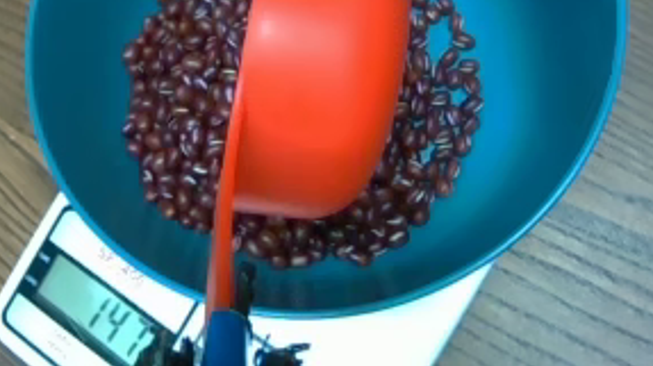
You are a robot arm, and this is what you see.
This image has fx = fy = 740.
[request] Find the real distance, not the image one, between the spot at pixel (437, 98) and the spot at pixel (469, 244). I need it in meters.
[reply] 0.063 meters
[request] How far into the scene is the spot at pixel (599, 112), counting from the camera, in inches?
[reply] 7.3 inches
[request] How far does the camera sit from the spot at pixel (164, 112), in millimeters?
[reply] 243 millimeters
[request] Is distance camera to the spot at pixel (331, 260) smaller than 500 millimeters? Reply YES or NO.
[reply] YES
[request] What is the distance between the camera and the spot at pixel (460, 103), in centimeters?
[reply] 25.5 centimeters
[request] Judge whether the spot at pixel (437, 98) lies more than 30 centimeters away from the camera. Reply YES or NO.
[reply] NO
